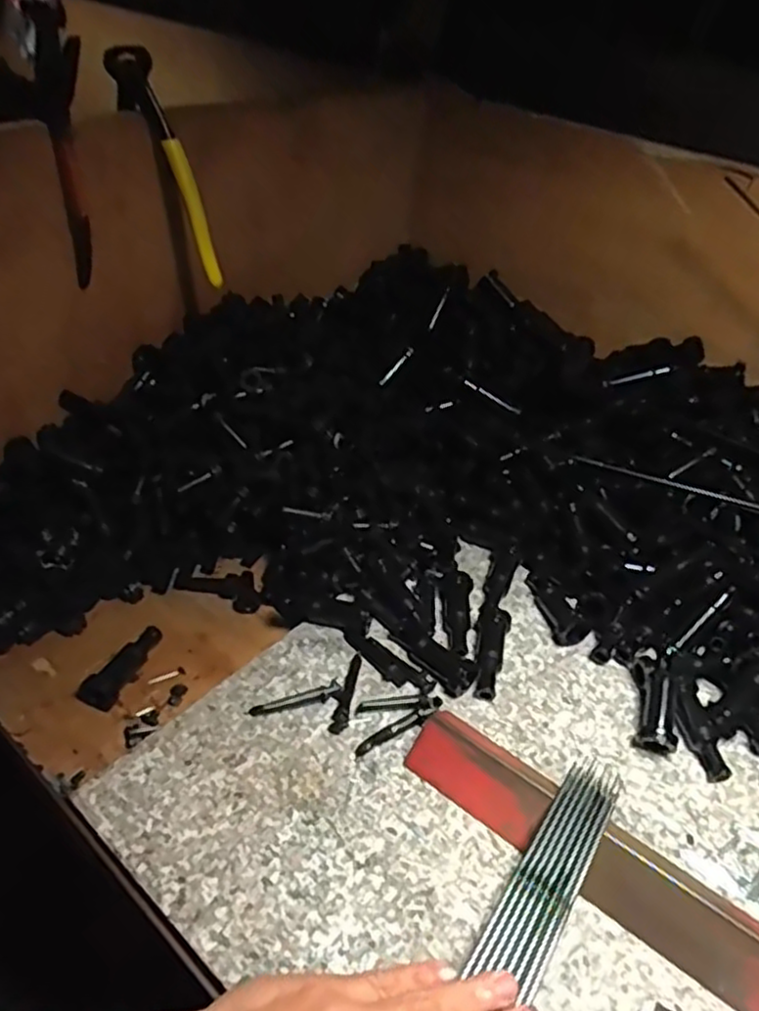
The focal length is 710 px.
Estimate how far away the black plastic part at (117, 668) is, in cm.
48.8
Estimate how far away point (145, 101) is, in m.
0.51
